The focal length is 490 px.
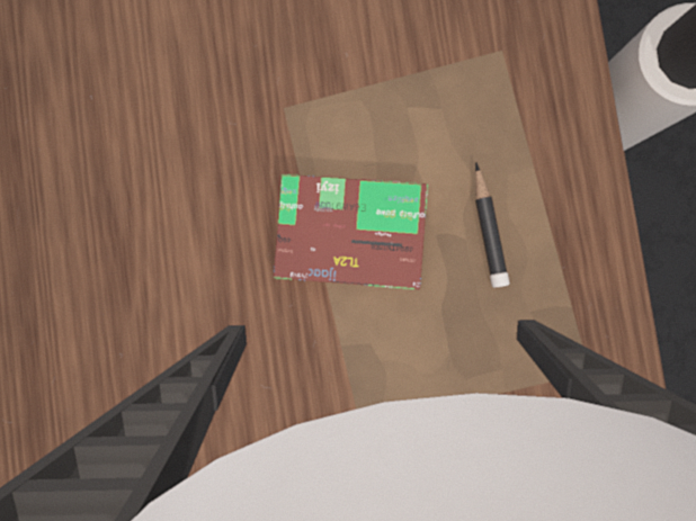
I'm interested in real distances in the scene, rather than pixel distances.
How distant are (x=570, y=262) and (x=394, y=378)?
18.7cm

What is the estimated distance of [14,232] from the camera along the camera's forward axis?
465mm

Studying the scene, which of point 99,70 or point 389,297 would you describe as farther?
point 99,70

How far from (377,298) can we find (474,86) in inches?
8.41

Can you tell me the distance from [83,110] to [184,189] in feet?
0.413

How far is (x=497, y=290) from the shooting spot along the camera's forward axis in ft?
1.419

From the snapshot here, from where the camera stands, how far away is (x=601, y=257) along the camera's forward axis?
428 mm

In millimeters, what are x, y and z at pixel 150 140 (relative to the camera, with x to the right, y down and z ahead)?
(-187, -114, 460)

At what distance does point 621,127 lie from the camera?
0.492m

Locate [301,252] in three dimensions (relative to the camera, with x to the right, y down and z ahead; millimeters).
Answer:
(-41, -7, 425)

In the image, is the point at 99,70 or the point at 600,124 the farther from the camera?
the point at 99,70

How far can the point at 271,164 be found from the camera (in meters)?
0.451

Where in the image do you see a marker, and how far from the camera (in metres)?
(490,232), 0.421 metres

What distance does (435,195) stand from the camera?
17.32 inches

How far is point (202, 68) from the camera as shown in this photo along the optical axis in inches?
18.11

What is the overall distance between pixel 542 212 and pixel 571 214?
0.026 m

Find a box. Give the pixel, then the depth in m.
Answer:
(350, 231), 0.423 m

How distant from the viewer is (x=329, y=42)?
45.3 cm
